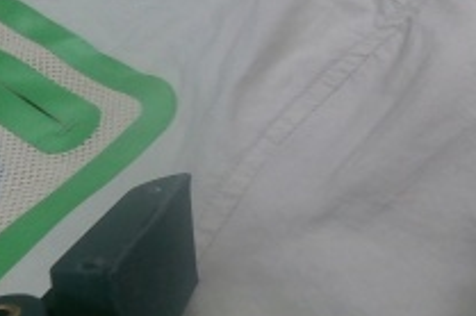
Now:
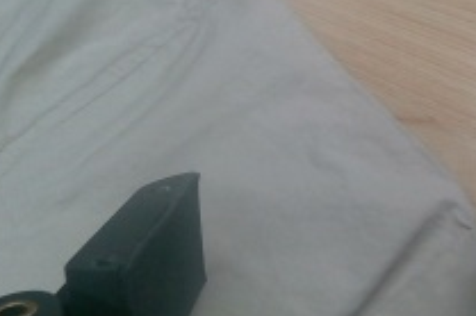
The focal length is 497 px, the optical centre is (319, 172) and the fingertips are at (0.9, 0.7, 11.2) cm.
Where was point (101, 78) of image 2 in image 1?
[316, 88]
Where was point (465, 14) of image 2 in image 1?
out of view
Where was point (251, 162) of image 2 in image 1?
out of view
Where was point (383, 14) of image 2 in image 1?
out of view
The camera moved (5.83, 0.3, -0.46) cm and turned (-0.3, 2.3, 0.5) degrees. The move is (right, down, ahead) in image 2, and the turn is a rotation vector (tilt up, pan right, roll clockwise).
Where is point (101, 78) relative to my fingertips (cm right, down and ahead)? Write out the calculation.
Same point in image 1: (316, 88)
Lens distortion: small
Without the rotation = (316, 88) rotated by (0.3, -2.3, -0.5) degrees = (295, 85)
Disparity in x = 295 − 101 = 194 px
Pixels from centre = 295 − 319 = -24 px
Depth = (focal length × move right − pixels from centre × move ahead) ÷ disparity = (497 × 5.83 − (-24) × (-0.46)) ÷ 194 = (2897.51 − 11.04) ÷ 194 = 2886.47 ÷ 194 = 14.9 cm
Right of the camera = (x − centre x) × depth ÷ focal length = (101 − 319) × 14.9 ÷ 497 = -6.5 cm
Down from the camera = (y − centre y) × depth ÷ focal length = (78 − 172) × 14.9 ÷ 497 = -2.8 cm
Offset = (right, down, depth) − fingertips = (-6.5, -2.8, 14.9) − (0.9, 0.7, 11.2) = (-7.4, -3.5, 3.7) cm
Between the fingers? no
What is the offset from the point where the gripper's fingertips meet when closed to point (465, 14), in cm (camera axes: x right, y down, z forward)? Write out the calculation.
Same point in image 1: out of view, so can't triangulate
Depth ≈ 16.8 cm
Right of the camera = (x − centre x) × depth ÷ focal length = (465 − 319) × 16.8 ÷ 497 = 4.9 cm
Down from the camera = (y − centre y) × depth ÷ focal length = (14 − 172) × 16.8 ÷ 497 = -5.3 cm
Offset = (right, down, depth) − fingertips = (4.9, -5.3, 16.8) − (0.9, 0.7, 11.2) = (4.0, -6.0, 5.6) cm
Between the fingers? no
